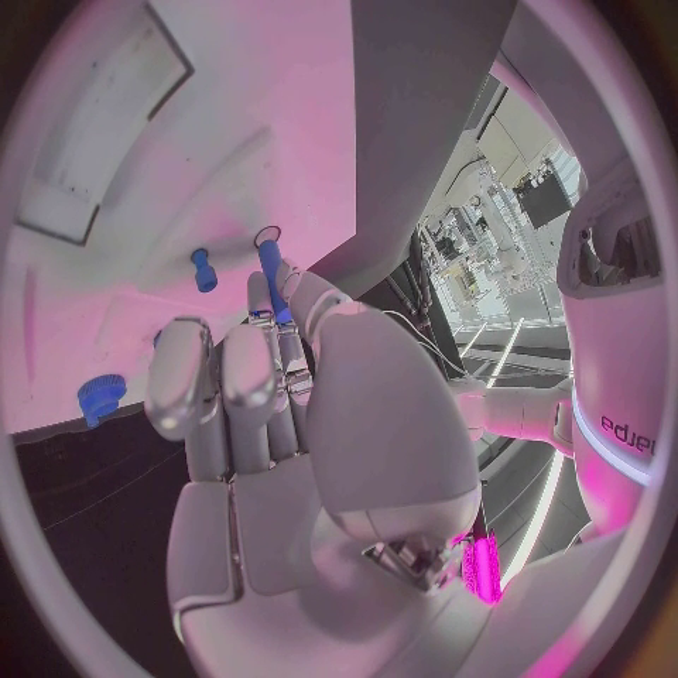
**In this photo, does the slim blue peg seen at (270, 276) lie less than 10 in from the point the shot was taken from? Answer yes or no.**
yes

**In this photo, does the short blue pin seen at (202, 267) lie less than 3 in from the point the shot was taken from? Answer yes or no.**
no

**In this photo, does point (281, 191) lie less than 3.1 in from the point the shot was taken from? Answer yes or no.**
no

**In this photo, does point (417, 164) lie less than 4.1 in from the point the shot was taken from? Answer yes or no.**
no

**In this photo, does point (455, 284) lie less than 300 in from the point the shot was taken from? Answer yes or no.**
yes

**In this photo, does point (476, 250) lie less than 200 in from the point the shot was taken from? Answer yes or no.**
yes

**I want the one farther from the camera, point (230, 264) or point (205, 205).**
point (230, 264)

